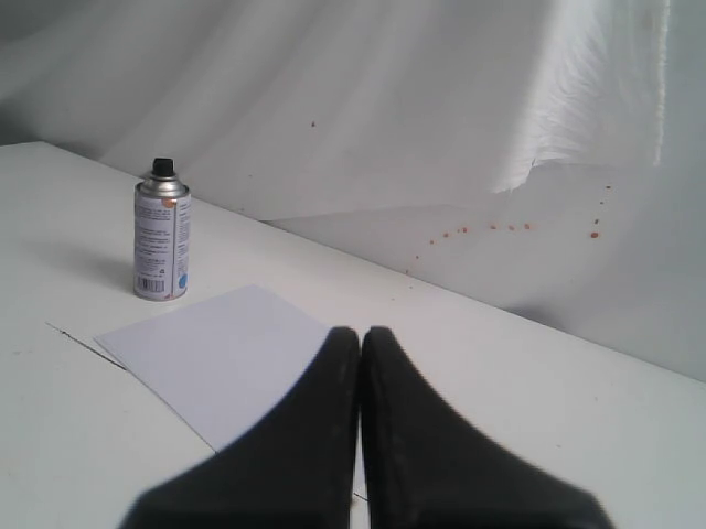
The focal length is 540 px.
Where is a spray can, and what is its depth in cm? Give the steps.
Pixel: (162, 198)
Opposite edges: (161, 300), (163, 159)
Size in the image = sqrt((163 - 161)**2 + (300 - 159)**2) = 141 px
Real size ~ 16.3 cm
Distance = focal length * real size / size in the image = 540 * 16.3 / 141 = 62.4 cm
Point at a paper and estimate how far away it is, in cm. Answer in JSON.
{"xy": [222, 358], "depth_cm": 55.0}
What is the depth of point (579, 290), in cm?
69.5
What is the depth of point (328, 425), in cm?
7.6
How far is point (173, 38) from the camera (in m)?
0.85
